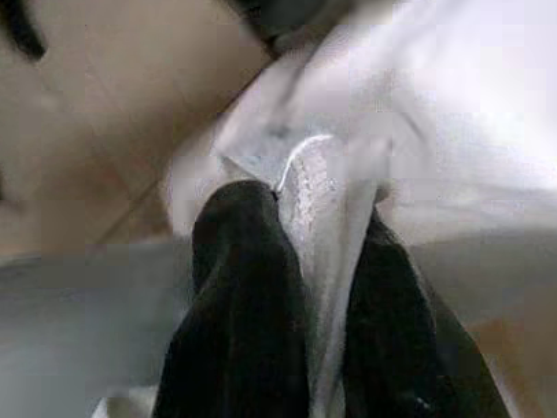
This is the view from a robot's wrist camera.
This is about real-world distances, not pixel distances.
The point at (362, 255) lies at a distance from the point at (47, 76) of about 0.971 metres.
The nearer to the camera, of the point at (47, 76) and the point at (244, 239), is the point at (244, 239).
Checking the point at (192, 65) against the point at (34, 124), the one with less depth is the point at (192, 65).
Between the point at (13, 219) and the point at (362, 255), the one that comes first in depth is the point at (362, 255).
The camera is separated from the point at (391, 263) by 0.071 metres.
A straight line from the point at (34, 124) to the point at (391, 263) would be 0.972 metres long.
